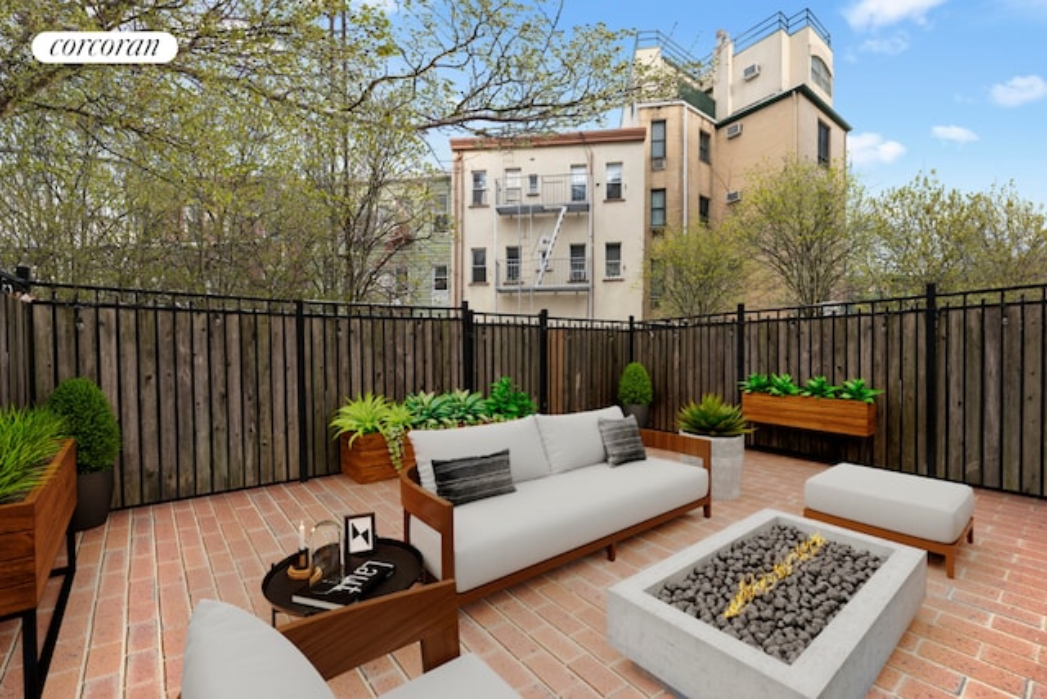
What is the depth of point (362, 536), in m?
2.438
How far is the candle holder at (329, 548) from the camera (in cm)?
225.8
